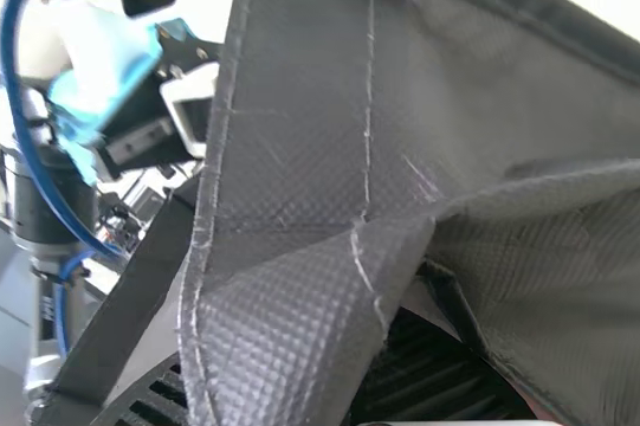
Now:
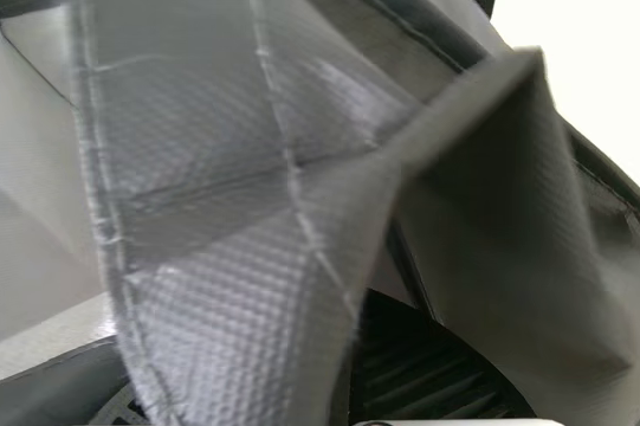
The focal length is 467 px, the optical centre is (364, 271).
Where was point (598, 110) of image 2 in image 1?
out of view
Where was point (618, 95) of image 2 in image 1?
out of view
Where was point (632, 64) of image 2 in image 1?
out of view
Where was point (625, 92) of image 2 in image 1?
out of view
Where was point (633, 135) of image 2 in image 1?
out of view
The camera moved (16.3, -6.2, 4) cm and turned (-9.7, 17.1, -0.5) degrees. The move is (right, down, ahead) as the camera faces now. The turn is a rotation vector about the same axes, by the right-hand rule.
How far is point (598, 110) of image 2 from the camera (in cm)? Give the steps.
Match in image 1: out of view, so can't triangulate
Depth ≈ 43.8 cm
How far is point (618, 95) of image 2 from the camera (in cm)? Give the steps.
Match in image 1: out of view, so can't triangulate
Depth ≈ 40.8 cm
